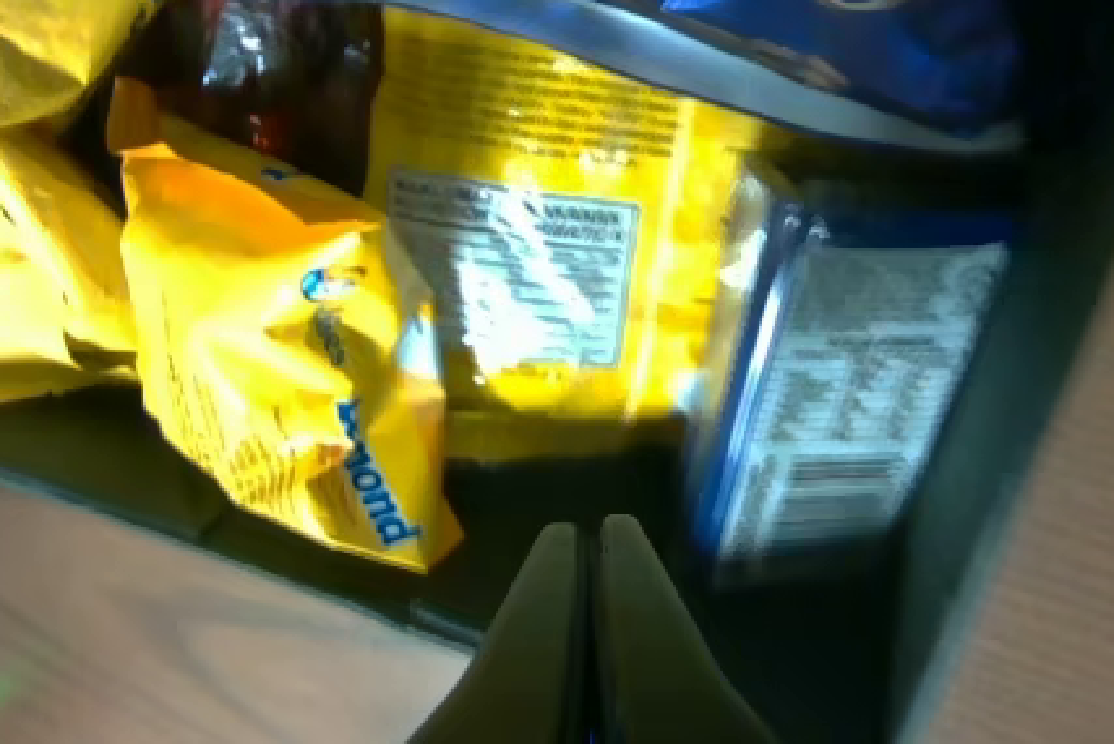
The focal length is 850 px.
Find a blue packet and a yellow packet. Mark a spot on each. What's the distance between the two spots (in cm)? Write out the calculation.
Blue packet: at (859, 278), depth ≈ 12.0 cm
Yellow packet: at (277, 288), depth ≈ 11.4 cm
Difference across the image ≈ 8.0 cm
Depth difference = 12.0 - 11.4 = 0.6 cm
Straight-line distance = sqrt(difference across the image^2 + depth difference^2) = sqrt(8.0^2 + 0.6^2) = 8.0 cm
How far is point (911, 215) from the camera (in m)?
0.118
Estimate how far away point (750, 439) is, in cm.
13.2
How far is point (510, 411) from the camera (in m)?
0.152
